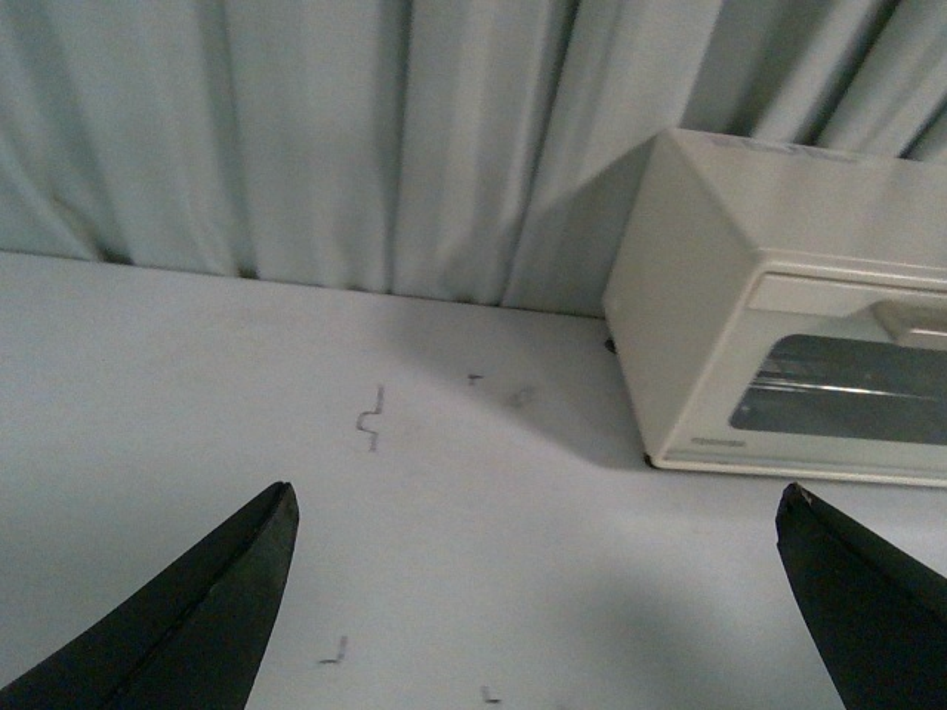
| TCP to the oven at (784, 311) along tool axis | 9 inches. |
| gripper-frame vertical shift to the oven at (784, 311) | 3 inches down. |
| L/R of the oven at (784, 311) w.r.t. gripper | Right. |
